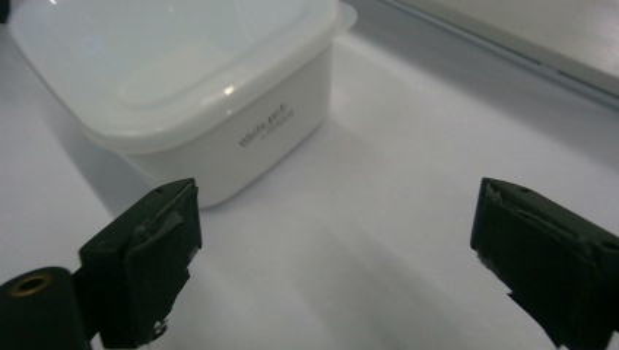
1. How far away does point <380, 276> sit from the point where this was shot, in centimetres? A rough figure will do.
14 cm
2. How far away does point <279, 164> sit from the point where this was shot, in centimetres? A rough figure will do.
17 cm
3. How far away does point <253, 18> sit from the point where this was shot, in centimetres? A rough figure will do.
24 cm
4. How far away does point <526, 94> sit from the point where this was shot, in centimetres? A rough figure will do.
19 cm
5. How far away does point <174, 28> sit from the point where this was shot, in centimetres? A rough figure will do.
24 cm
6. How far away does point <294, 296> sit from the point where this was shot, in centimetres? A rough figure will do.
14 cm
